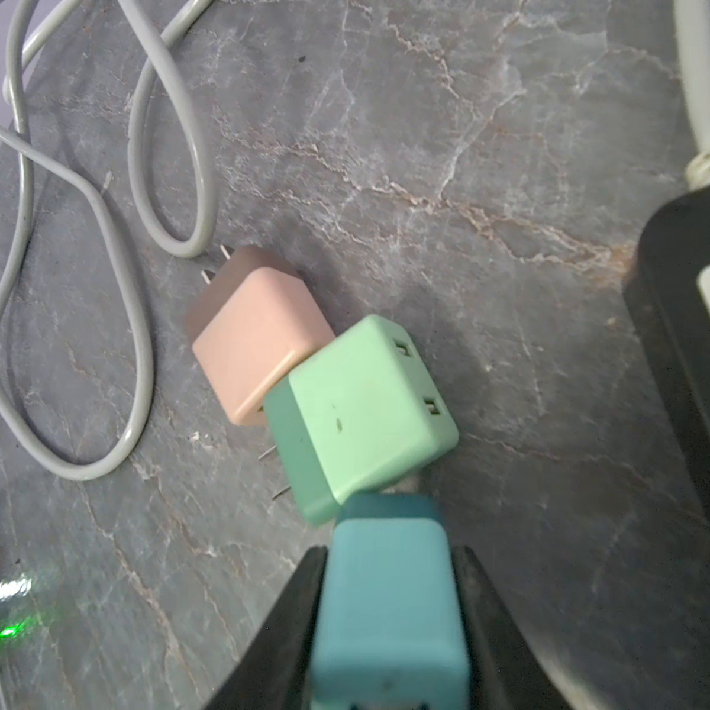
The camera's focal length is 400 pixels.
The pink plug seen at (255,338) doesn't move, so does the teal plug seen at (388,619) have to travel farther from the camera or closer to the camera to get to it? -> Farther
For lining up with the pink plug seen at (255,338), which lateral direction is correct for the gripper? -> Left
Which way does the teal plug seen at (388,619) need to move relative to the camera to reach the green plug seen at (367,412), farther or closer? -> Farther
The teal plug seen at (388,619) doesn't move. Which direction in the frame, up or down, does the pink plug seen at (255,338) have to travel to reach it? -> Down
Which direction, right or left, gets the green plug seen at (367,412) over to the pink plug seen at (255,338)? -> Left
